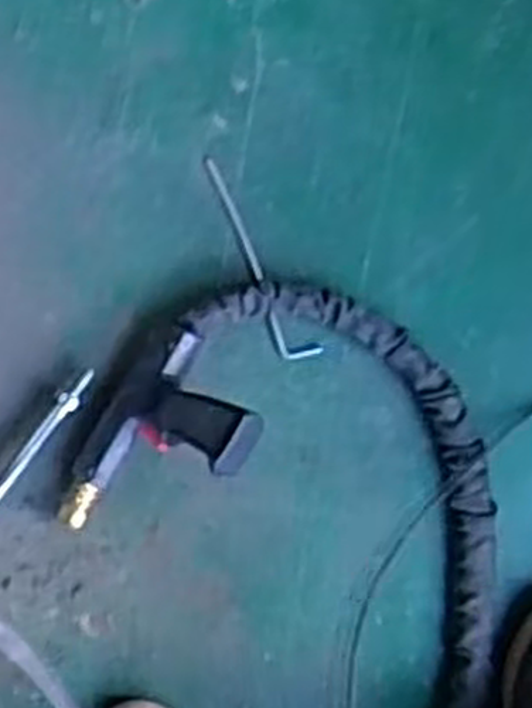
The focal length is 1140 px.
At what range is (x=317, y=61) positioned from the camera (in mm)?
1107

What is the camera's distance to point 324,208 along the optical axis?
1112mm

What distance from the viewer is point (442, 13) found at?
111.0cm

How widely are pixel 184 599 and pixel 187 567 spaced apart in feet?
0.107

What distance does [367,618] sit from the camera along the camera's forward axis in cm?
113.0

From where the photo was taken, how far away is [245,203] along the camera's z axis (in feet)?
3.644

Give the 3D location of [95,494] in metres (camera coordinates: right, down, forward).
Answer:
(-0.160, 0.133, 1.079)

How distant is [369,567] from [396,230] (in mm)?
334

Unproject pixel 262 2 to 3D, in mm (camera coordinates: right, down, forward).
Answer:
(-2, -329, 1109)

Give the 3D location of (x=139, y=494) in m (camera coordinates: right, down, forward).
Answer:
(-0.122, 0.136, 1.103)

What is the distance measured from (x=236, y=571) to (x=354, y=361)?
0.779 feet

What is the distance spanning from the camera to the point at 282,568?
1.127 metres

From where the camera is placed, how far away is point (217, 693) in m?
1.116

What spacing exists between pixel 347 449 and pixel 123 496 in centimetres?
22.2

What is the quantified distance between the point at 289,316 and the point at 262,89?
216mm

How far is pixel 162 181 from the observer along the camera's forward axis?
1.108 meters

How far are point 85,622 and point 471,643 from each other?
38.3cm

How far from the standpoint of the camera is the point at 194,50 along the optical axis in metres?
1.106
